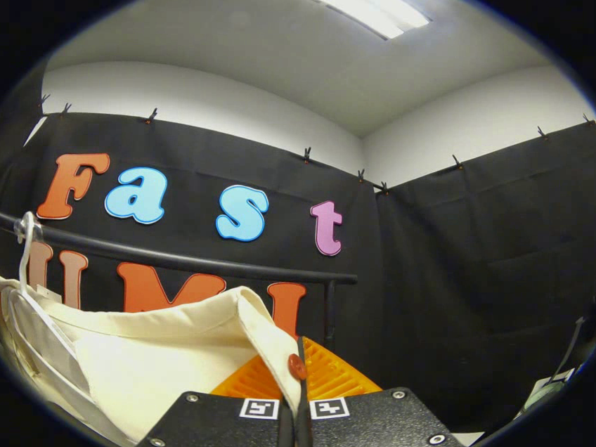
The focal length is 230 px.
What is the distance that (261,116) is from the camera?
6.282 ft

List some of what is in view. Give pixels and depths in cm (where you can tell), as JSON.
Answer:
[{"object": "red button", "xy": [296, 366]}, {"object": "rail", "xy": [164, 258], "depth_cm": 19.1}]

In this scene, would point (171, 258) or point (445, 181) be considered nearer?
point (171, 258)

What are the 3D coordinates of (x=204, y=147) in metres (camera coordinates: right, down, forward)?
(-0.401, -0.383, 0.872)

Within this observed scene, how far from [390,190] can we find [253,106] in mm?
1572

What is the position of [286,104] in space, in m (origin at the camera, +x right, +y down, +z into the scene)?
(-0.116, -1.480, 2.141)

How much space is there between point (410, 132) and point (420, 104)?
0.479 meters

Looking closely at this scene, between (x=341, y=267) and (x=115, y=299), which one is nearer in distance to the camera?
(x=115, y=299)

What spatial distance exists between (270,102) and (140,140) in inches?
66.98

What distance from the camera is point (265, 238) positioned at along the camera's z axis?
2.818 ft

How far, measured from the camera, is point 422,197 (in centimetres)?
114.3

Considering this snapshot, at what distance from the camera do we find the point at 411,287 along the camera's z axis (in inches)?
39.25

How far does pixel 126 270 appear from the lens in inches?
21.56

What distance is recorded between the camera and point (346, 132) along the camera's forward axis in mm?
2541

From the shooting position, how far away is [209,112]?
1.632 metres

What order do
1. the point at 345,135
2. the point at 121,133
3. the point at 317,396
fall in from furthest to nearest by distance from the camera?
the point at 345,135, the point at 121,133, the point at 317,396

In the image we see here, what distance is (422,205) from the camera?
1.123m

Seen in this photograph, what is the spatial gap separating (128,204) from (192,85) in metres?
1.773
